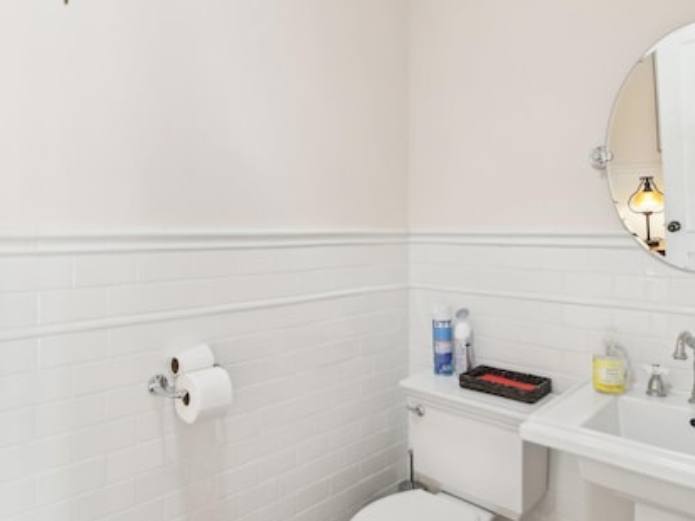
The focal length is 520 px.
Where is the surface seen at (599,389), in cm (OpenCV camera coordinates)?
(73, 37, 156)

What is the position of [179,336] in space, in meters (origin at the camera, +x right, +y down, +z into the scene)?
(-0.46, 0.20, 1.41)

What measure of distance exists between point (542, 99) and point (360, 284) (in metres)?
0.89

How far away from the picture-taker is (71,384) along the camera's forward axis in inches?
48.0

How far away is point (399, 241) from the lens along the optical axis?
6.85ft

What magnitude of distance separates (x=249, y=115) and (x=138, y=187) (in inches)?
16.5

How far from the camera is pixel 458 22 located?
1922mm

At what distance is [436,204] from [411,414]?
79cm

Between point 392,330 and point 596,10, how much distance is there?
4.28 feet

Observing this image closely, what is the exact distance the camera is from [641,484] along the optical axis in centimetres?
122

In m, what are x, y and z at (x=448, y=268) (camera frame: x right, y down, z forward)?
(0.38, 0.02, 2.01)

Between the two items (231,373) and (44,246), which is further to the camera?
(231,373)

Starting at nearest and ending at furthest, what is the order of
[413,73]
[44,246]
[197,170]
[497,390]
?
[44,246], [197,170], [497,390], [413,73]

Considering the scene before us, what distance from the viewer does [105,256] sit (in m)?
1.26

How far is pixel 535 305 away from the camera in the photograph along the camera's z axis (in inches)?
70.6

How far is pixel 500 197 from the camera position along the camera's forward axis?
186 centimetres

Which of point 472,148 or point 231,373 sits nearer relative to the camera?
point 231,373

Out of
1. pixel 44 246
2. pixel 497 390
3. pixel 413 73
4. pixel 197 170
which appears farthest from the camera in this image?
pixel 413 73

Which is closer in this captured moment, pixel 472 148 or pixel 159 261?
pixel 159 261

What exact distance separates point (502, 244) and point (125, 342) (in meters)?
1.26

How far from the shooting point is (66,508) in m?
1.23

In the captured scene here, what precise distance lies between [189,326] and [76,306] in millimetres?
303

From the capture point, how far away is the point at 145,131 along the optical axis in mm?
1316
